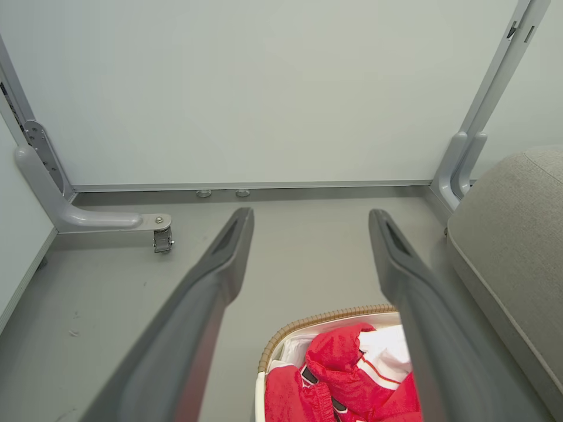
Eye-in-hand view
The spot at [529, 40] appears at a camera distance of 600 millimeters.
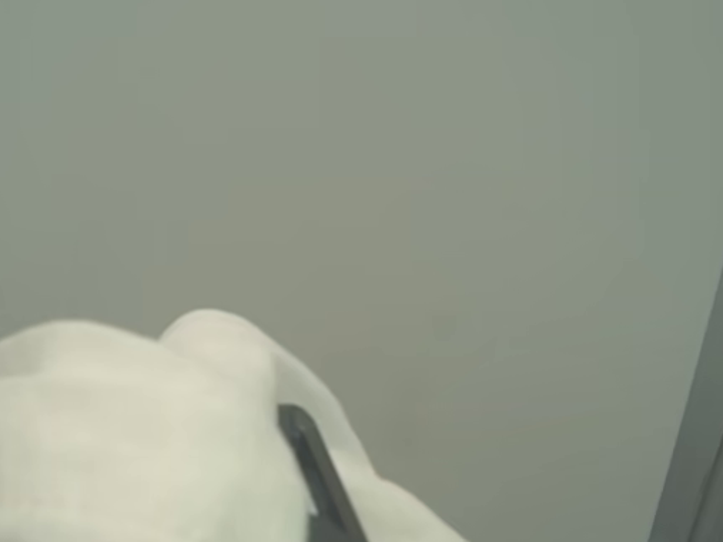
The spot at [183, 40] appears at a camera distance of 599 millimeters.
